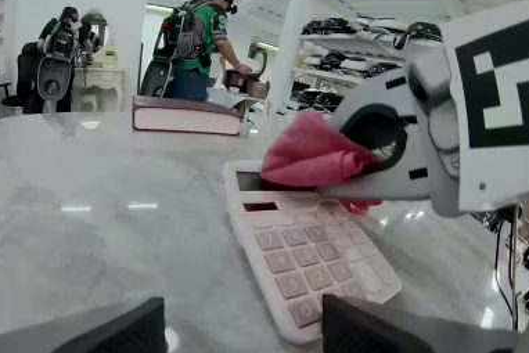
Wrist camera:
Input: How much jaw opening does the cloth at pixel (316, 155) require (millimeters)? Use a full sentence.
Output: The breadth of the cloth at pixel (316, 155) is about 62 millimeters.
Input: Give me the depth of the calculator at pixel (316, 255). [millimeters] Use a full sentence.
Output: The calculator at pixel (316, 255) is at a depth of 141 millimeters.
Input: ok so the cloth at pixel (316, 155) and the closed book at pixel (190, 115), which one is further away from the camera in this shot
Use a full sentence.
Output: Of the cloth at pixel (316, 155) and the closed book at pixel (190, 115), the one with the larger depth is the closed book.
